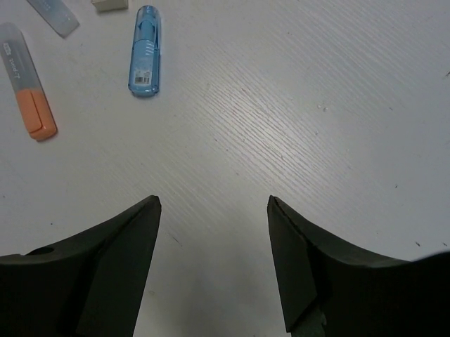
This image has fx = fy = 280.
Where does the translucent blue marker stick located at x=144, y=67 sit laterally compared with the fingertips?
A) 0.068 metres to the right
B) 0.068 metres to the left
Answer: B
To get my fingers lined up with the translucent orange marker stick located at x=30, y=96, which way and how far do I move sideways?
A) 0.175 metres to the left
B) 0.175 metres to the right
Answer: A
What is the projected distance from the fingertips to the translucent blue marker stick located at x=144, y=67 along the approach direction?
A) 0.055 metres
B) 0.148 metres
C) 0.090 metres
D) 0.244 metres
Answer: B
